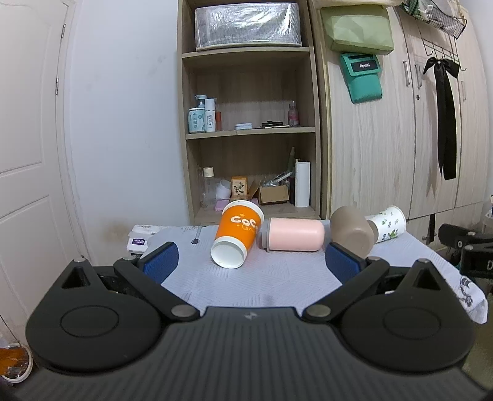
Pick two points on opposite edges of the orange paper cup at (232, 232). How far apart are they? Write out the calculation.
Actual size ≈ 6.8 cm
Endpoints: (219, 226), (253, 242)
Size in the image = sqrt((253 - 219)^2 + (242 - 226)^2) = 38 px
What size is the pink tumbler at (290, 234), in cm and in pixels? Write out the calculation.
Actual size ≈ 11.6 cm
Endpoints: (261, 234), (324, 234)
Size in the image = 324 - 261 = 63 px
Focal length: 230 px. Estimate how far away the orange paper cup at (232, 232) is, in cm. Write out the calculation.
Depth = focal length * actual size / size in the image = 230 * 6.8 / 38 = 41.2 cm
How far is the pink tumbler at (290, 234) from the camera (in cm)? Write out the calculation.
Depth = focal length * actual size / size in the image = 230 * 11.6 / 63 = 42.3 cm
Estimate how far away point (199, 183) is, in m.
0.932
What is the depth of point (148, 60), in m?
0.986
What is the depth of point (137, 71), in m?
0.998
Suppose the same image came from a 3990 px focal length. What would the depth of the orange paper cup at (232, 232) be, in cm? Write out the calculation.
Depth = focal length * actual size / size in the image = 3990 * 6.8 / 38 = 714.0 cm
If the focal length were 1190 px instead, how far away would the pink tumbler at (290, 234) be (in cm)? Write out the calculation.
Depth = focal length * actual size / size in the image = 1190 * 11.6 / 63 = 219.1 cm
